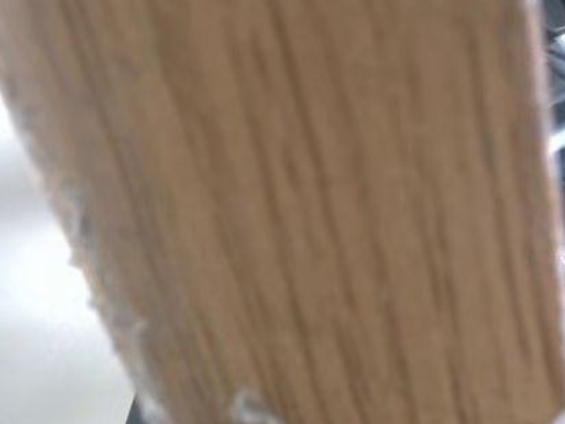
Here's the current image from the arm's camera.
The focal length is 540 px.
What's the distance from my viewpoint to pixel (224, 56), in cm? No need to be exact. around 5 centimetres
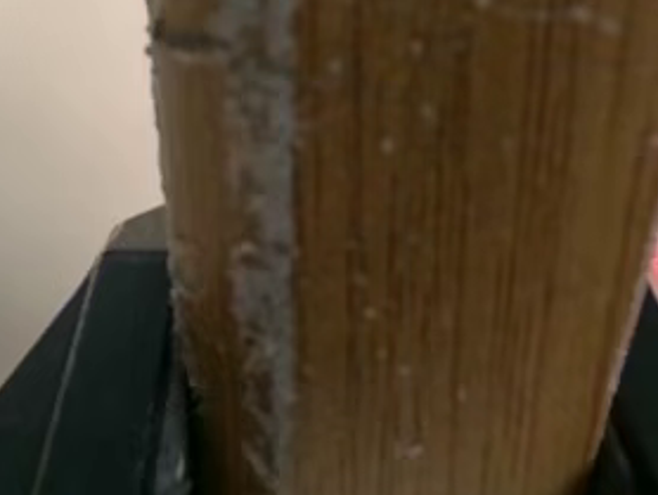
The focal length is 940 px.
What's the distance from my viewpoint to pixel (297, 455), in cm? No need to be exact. around 6 centimetres
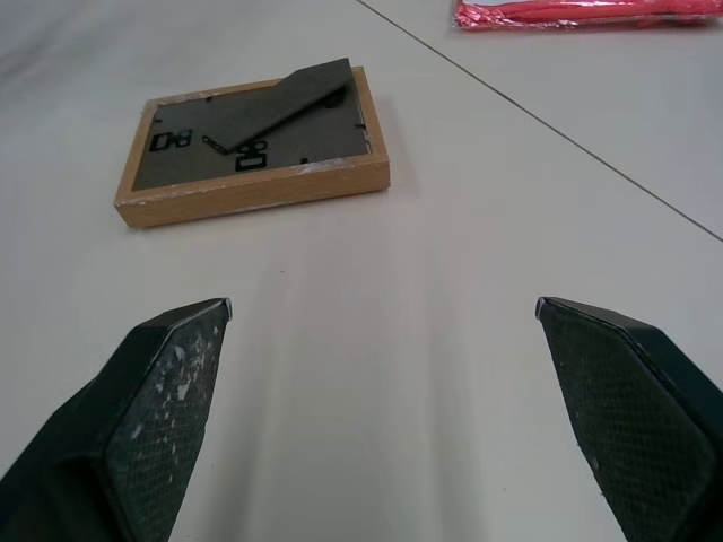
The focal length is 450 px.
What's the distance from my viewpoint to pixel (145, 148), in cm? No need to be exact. around 26 centimetres
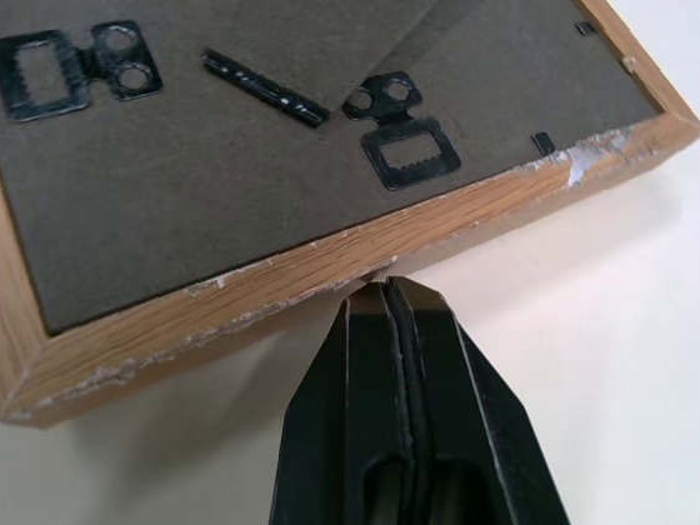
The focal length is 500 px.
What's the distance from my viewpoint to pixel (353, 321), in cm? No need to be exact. around 7 centimetres
